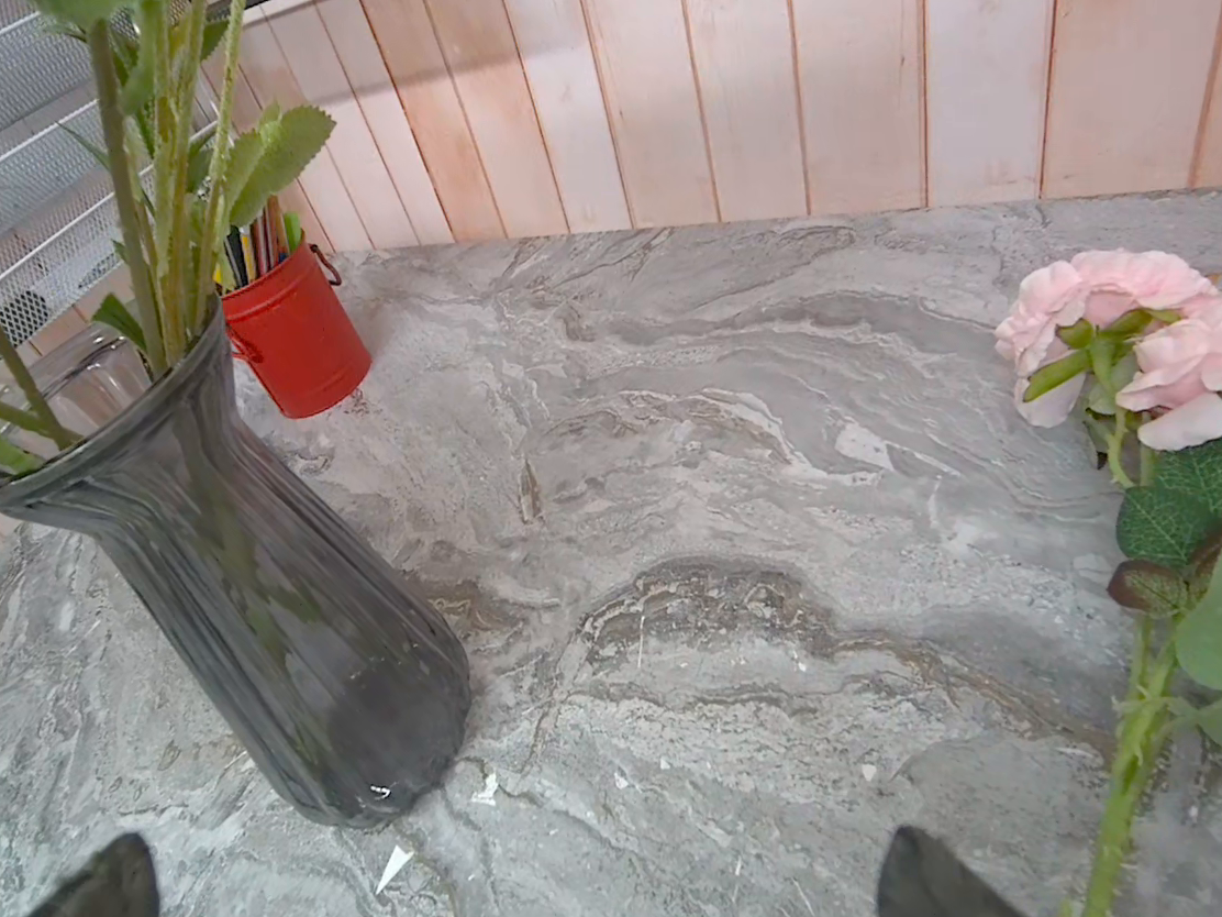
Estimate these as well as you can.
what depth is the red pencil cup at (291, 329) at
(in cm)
about 58.2 centimeters
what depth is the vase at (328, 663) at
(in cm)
about 28.8 centimeters
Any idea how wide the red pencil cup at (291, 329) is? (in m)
about 0.085 meters
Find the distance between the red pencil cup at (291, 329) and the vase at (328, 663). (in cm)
about 35.5 centimeters
